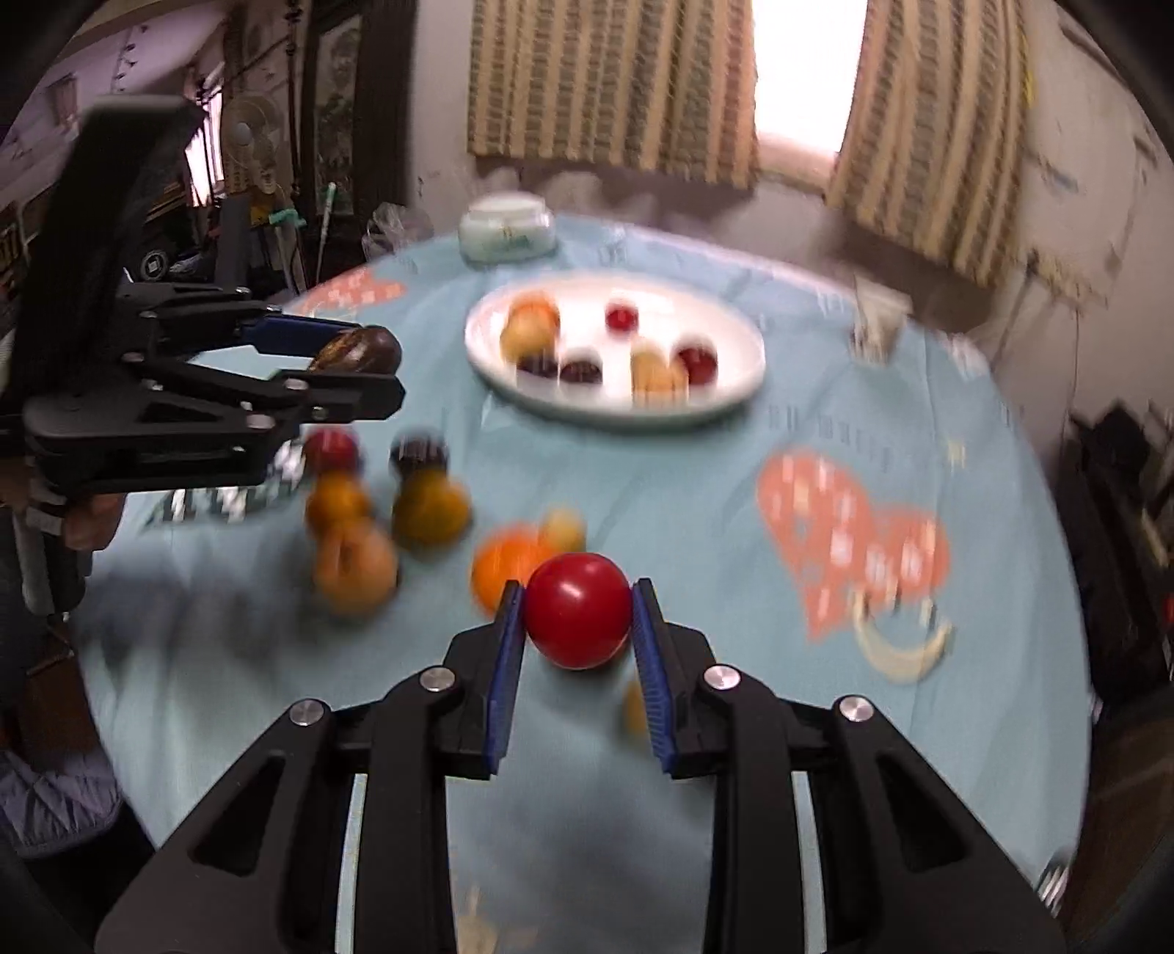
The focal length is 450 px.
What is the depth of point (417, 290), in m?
0.482
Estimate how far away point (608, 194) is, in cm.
110.9
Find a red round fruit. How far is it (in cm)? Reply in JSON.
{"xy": [578, 620], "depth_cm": 10.6}
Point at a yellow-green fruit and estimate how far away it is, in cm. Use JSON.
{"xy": [430, 511], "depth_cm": 21.9}
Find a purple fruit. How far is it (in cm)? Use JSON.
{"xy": [359, 351], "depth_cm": 15.7}
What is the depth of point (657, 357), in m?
0.316
